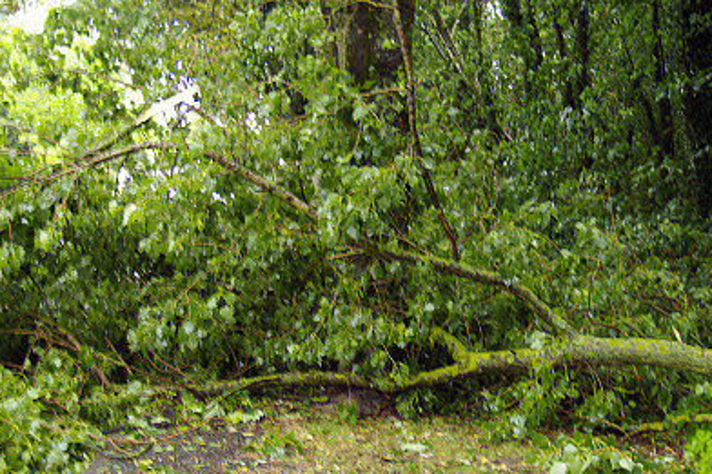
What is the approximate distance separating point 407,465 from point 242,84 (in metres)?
3.02

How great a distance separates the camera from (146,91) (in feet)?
24.2

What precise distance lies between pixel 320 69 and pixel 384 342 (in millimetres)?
1874

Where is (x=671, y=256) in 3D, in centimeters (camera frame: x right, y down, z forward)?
(306, 19, 959)

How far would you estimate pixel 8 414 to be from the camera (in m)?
5.73

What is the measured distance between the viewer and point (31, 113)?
6.86 meters

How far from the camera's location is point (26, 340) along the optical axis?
7111mm

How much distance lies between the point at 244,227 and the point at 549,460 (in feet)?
8.25

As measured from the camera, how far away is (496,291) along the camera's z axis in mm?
6810

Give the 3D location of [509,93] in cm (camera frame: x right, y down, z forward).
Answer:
(194, -181, 1261)

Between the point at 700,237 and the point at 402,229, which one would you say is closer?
the point at 402,229

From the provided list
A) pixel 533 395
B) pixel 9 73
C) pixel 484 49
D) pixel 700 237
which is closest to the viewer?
pixel 533 395

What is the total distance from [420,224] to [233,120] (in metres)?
1.48

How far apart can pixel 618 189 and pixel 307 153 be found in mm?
5762

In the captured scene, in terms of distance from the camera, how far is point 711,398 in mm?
5741

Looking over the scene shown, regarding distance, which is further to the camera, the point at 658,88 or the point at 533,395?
the point at 658,88

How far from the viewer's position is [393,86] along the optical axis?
704 cm

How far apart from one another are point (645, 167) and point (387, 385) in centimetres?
529

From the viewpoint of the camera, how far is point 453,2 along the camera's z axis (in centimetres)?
1500

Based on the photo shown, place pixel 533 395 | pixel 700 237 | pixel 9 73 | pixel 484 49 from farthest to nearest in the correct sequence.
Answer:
pixel 484 49
pixel 700 237
pixel 9 73
pixel 533 395

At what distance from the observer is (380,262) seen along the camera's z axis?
6.94 m

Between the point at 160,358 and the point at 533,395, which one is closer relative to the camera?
the point at 533,395

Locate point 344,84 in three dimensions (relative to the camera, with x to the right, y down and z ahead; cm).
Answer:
(-7, -98, 654)
